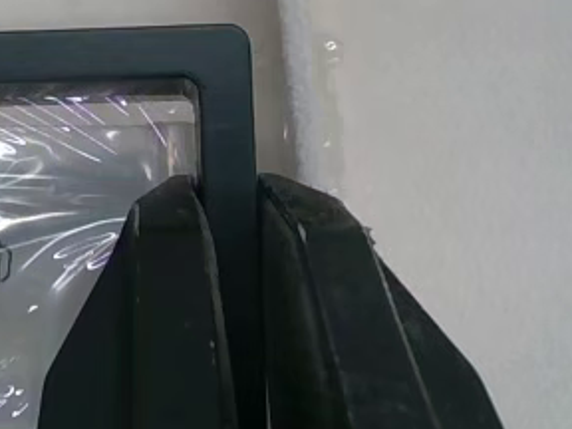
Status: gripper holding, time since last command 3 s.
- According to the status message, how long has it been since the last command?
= 3 s
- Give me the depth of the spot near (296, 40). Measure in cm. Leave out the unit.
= 10.9
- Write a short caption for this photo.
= Gripper grasping a dark frame's edge
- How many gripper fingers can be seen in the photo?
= Two
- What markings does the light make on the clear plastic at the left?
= It makes bright, shiny streaks and curved glints across the plastic.
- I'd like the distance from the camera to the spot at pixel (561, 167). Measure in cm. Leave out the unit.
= 13.1
